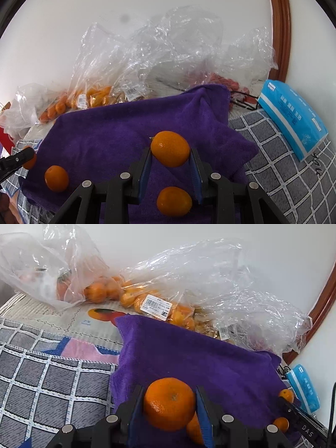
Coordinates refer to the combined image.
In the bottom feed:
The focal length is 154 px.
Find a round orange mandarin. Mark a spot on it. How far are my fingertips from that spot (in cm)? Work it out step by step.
Where the fingertips would meet: pixel (169, 390), depth ≈ 13.1 cm
Round orange mandarin: pixel (169, 403), depth ≈ 9.8 cm
Ahead = object depth - fingertip depth = 9.8 - 13.1 = -3.3 cm
Right of the fingertips ≈ 0.0 cm
Down from the fingertips ≈ 0.0 cm
Total distance = √(ahead² + right² + down²) = √((-3.3)² + 0.0² + 0.0²) = 3.3 cm
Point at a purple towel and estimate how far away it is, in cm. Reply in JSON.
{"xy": [197, 361], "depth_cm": 25.4}
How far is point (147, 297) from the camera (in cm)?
29.0
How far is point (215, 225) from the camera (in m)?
0.262
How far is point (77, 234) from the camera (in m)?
0.121
